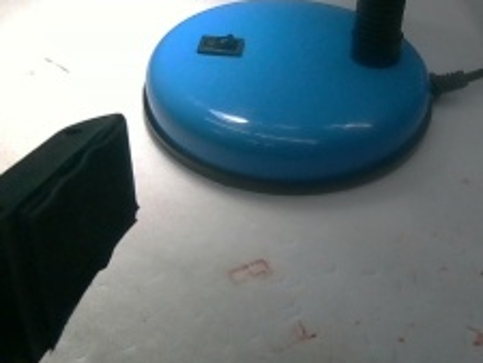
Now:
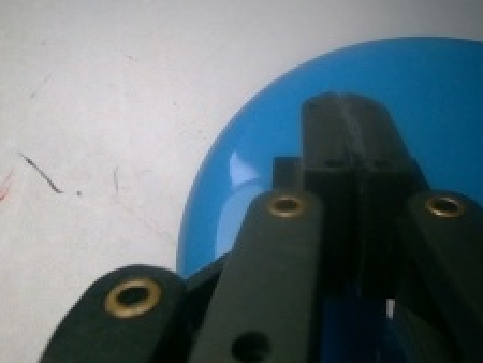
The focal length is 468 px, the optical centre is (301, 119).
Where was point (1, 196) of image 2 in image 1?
[32, 73]
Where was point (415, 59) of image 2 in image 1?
[278, 3]
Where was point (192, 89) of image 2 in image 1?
[151, 32]
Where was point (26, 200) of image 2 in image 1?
[48, 74]
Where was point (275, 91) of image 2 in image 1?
[202, 13]
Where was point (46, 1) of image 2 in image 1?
out of view
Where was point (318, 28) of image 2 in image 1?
hidden
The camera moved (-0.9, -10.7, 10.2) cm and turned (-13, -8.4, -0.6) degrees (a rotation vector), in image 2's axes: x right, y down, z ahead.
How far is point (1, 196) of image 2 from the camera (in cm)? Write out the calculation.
In image 1: (32, 73)
Lens distortion: small
Corrected for the turn = (32, 73) rotated by (13, 8.4, 0.6) degrees = (108, -34)
Shift in y = -34 - 196 = -230 px
Pixels from centre = -34 - 119 = -153 px
Depth = (focal length * move down - pixels from centre * move ahead) / shift = (468 * (-10.7) - (-153) * 10.2) / (-230) = (-5007.6 - (-1560.6)) / (-230) = -3447 / (-230) = 15.0 cm
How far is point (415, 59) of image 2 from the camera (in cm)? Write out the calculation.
In image 1: (278, 3)
Lens distortion: small
Corrected for the turn = (278, 3) rotated by (13, 8.4, 0.6) degrees = (350, -119)
Shift in y = -119 - 59 = -178 px
Pixels from centre = -119 - 119 = -238 px
Depth = (focal length * move down - pixels from centre * move ahead) / shift = (468 * (-10.7) - (-238) * 10.2) / (-178) = (-5007.6 - (-2427.6)) / (-178) = -2580 / (-178) = 14.5 cm
